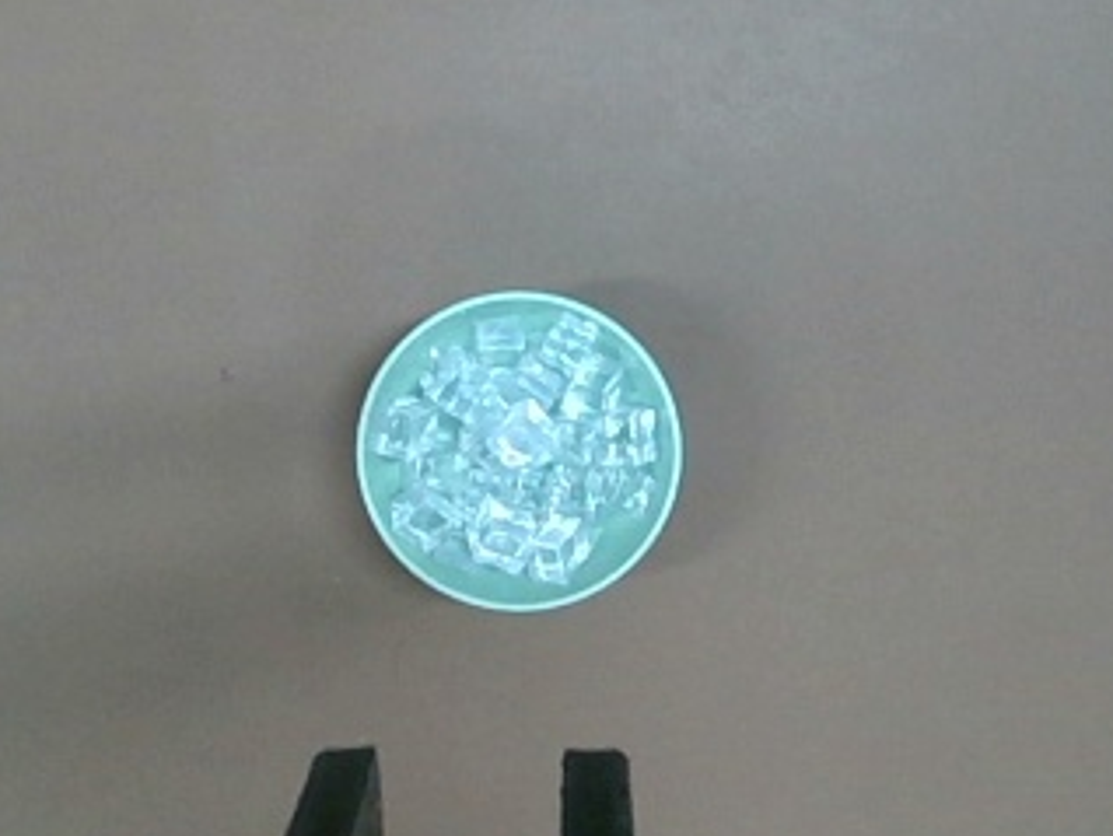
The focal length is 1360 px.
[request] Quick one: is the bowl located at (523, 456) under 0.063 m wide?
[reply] No.
